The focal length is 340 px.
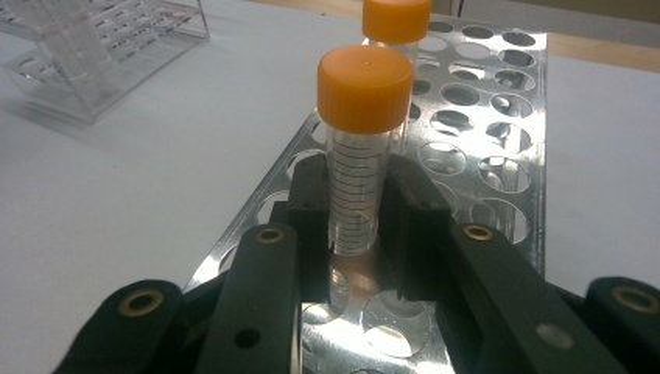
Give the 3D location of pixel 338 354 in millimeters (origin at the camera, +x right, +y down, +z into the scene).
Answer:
(2, 44, 88)

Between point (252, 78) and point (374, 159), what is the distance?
10.22 inches

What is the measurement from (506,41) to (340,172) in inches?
6.77

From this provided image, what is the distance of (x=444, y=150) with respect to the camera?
0.453 ft

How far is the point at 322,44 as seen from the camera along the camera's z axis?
0.348 m

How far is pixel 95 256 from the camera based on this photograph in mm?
193

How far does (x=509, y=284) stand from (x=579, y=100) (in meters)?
0.300

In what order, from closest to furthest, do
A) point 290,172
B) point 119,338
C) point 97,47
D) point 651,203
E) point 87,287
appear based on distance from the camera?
point 119,338, point 290,172, point 87,287, point 651,203, point 97,47

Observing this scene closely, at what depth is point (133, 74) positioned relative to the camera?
306 mm

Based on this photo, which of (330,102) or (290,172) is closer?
(330,102)

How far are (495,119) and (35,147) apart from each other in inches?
12.37

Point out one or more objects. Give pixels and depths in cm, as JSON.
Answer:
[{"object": "metal rack", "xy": [484, 117], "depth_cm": 15.2}]

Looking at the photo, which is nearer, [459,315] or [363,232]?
[459,315]

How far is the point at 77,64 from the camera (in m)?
0.252

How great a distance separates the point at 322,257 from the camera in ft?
0.257

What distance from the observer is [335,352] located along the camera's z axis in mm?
89

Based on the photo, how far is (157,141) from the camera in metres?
0.256

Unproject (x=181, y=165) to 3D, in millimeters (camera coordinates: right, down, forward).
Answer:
(-105, -15, 238)
